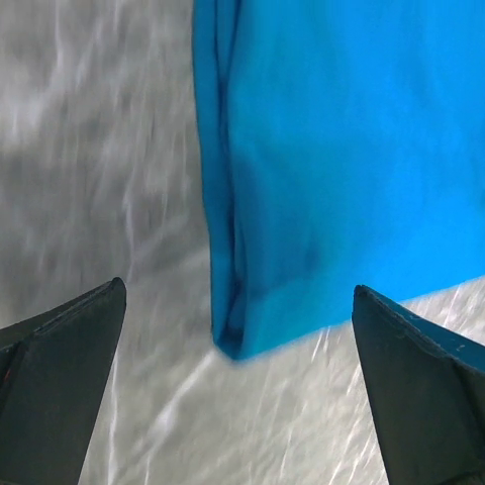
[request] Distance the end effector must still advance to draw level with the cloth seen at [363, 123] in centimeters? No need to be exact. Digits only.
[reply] 8
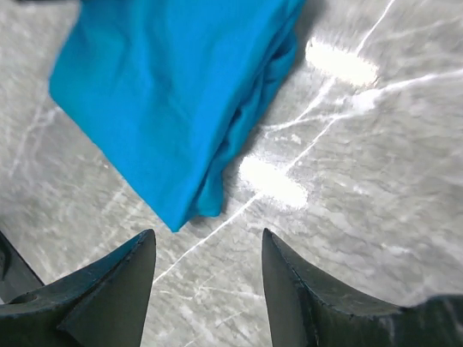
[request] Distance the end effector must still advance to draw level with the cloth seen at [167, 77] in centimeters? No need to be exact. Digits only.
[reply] 18
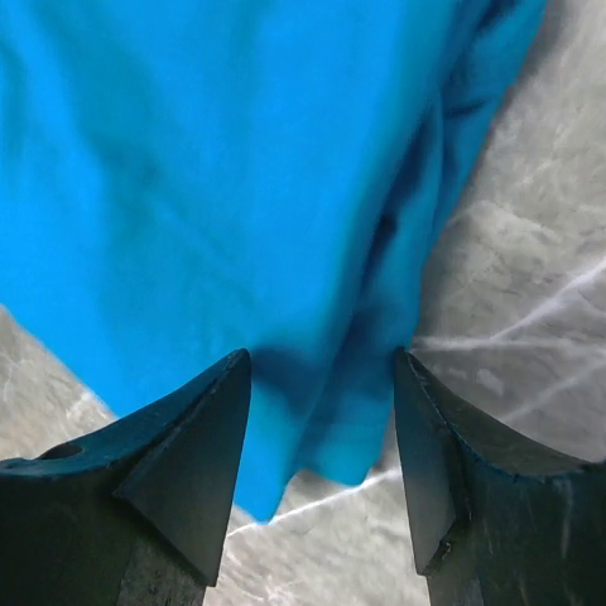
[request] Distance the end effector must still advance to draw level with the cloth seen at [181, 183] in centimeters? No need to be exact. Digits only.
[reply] 4
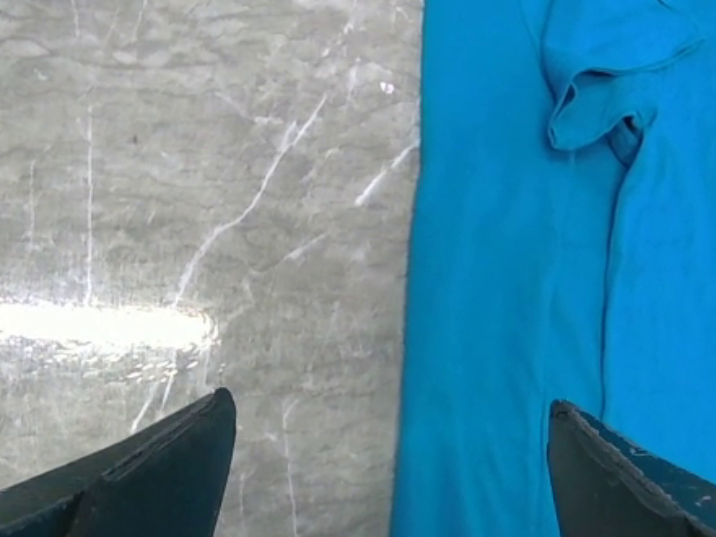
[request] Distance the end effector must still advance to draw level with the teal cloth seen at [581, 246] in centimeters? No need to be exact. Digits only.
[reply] 19
